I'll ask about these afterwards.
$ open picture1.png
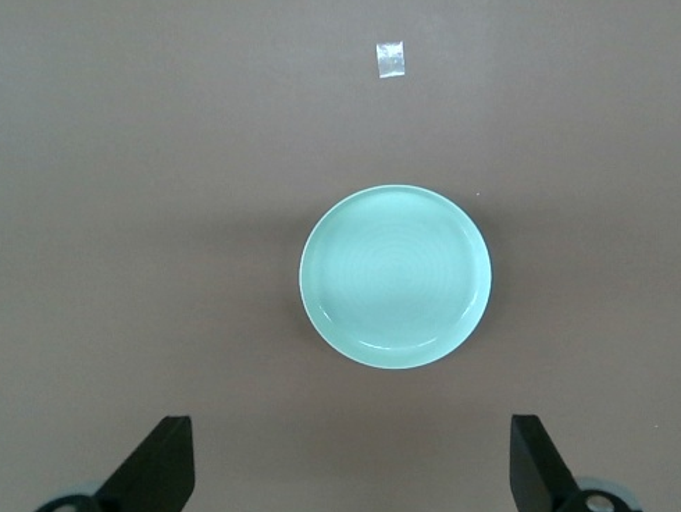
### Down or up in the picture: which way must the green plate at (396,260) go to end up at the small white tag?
up

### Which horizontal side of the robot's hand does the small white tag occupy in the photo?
right

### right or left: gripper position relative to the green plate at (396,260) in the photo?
left

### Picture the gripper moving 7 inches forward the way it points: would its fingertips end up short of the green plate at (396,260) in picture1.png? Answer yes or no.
yes

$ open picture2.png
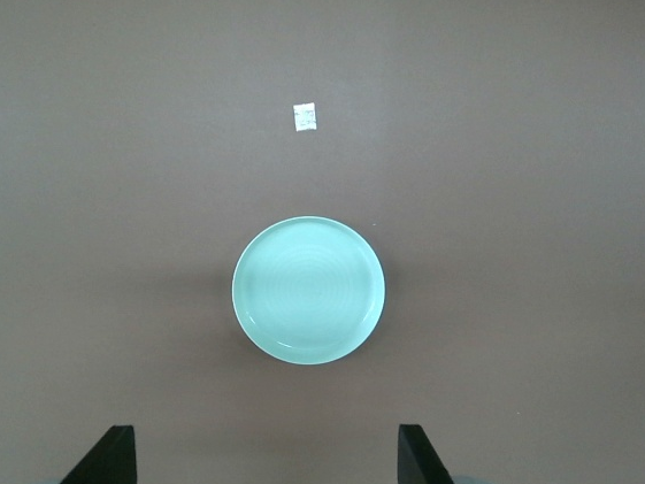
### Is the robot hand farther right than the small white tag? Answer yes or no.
no

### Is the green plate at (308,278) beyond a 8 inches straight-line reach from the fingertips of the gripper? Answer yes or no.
yes

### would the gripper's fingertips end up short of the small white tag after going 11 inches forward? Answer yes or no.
yes

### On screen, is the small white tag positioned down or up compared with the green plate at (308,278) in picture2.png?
up

